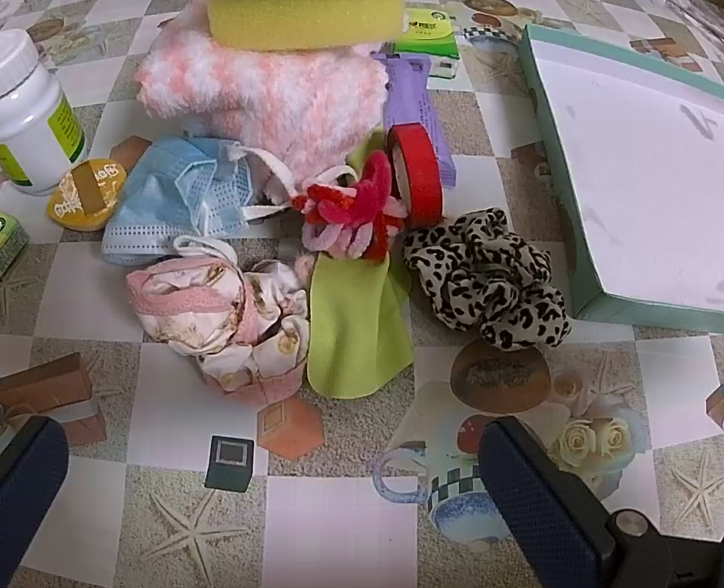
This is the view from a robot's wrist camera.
The camera sees the white plastic pill bottle near column 18, row 108 at a depth of 199 mm.
Between the leopard-print fabric scrunchie near column 486, row 277 and point column 404, row 113, the greater distance from the camera belongs to point column 404, row 113.
The distance between the lens and the pale blue face mask near column 179, row 199 is 206 mm.
The towel near column 274, row 97 has a depth from the camera of 175 mm.
Seen from the camera, point column 515, row 302 lies at a depth of 217 mm.
The distance separating the towel near column 274, row 97 and the white plastic pill bottle near column 18, row 108 is roughly 154 mm.
The pale blue face mask near column 179, row 199 lies at a distance from the leopard-print fabric scrunchie near column 486, row 277 of about 146 mm.
From the look of it, the lime-green cloth near column 356, row 332 is 208 mm from the camera.
